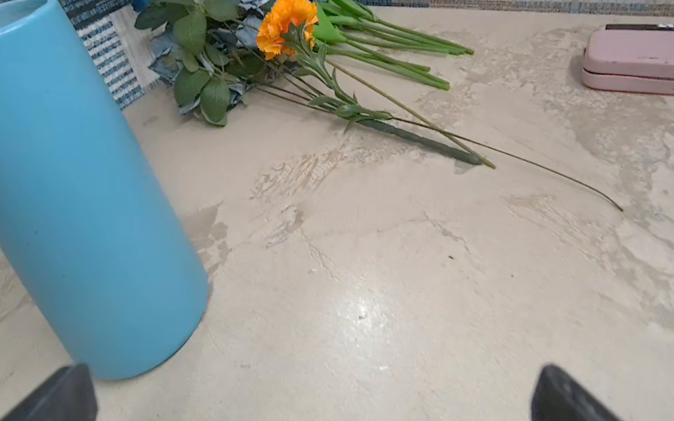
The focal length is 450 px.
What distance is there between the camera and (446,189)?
15.31 inches

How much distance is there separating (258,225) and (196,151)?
0.497 feet

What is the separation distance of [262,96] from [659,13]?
521 millimetres

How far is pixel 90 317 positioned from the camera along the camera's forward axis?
0.277 metres

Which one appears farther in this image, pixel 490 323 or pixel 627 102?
pixel 627 102

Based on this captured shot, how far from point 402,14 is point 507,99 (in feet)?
0.917

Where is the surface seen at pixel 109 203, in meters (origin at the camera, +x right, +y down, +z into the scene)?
(-0.128, -0.005, 0.251)

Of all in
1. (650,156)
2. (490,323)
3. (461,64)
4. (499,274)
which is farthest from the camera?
(461,64)

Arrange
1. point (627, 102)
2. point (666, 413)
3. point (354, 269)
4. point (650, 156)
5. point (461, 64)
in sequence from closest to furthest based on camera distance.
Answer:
point (666, 413)
point (354, 269)
point (650, 156)
point (627, 102)
point (461, 64)

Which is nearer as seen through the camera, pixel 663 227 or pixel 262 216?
pixel 663 227

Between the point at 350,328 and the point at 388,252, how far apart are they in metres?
0.065

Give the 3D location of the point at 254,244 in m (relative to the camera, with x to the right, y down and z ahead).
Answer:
(-0.070, 0.024, 0.381)

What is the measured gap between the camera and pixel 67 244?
246 mm

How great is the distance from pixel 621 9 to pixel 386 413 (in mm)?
596

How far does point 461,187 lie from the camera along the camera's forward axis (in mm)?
388

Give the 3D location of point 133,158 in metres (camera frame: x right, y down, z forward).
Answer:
(-0.123, -0.030, 0.264)

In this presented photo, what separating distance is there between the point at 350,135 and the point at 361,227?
12.7 cm

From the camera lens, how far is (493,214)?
0.362 meters

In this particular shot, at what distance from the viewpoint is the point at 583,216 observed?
0.347 m

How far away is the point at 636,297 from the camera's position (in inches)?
11.78

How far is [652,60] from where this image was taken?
1.380 feet

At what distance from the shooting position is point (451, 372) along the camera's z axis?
0.285 metres

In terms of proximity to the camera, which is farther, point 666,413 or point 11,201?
point 666,413
